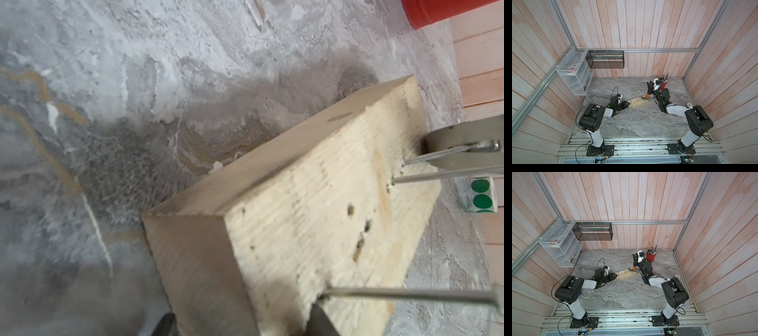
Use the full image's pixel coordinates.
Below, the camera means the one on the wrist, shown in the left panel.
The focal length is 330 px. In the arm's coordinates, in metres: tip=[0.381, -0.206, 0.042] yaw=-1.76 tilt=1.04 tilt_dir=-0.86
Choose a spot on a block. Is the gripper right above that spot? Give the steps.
Block: at (315, 191)
Where the gripper would land: (242, 322)
Error right in the picture: about 0.020 m
Error up in the picture: about 0.035 m
Picture right, in the arm's axes = (cos(yaw), sin(yaw)) = (cos(-1.76), sin(-1.76)) = (-0.188, -0.982)
Picture up, in the arm's axes = (-sin(yaw), cos(yaw)) = (0.982, -0.188)
Move = error right * picture right + error up * picture up = 0.020 * (-0.188, -0.982) + 0.035 * (0.982, -0.188) = (0.031, -0.026) m
Goal = tip + move = (0.381, -0.206) + (0.031, -0.026) = (0.412, -0.232) m
Length of the move = sqrt(0.031^2 + (-0.026)^2) = 0.040 m
Lined up (within 0.02 m)? 0.040 >= 0.02, so no
